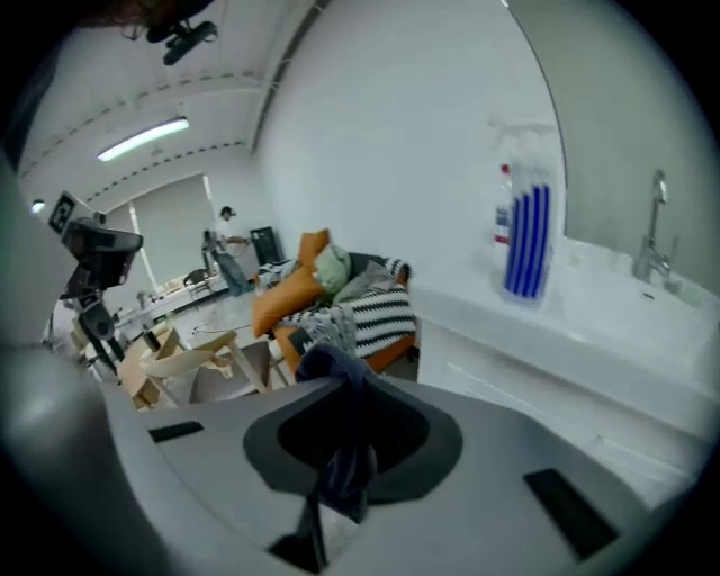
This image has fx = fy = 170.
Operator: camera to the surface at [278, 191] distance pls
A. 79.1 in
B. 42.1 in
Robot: A. 79.1 in
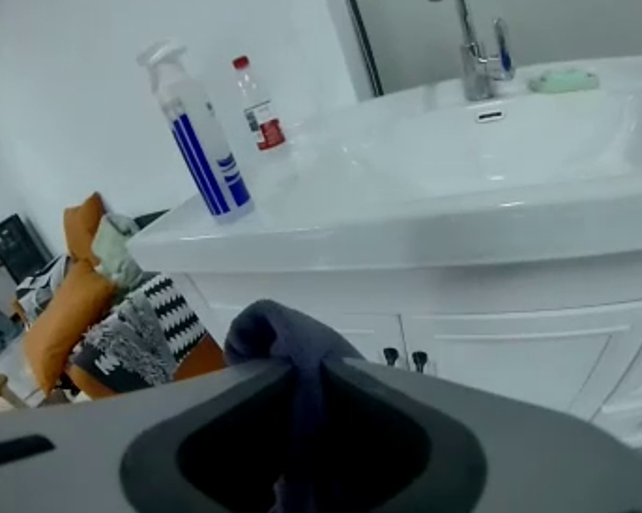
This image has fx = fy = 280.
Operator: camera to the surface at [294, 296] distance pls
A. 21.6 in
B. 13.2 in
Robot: B. 13.2 in
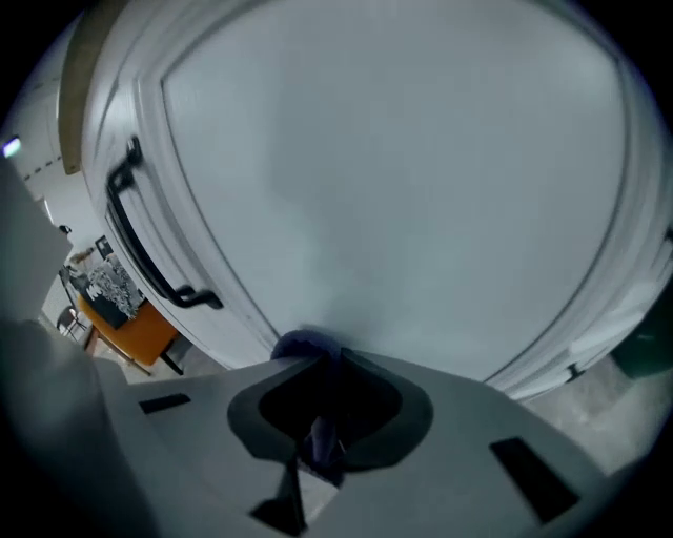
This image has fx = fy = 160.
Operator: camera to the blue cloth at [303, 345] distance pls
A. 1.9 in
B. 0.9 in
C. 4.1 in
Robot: C. 4.1 in
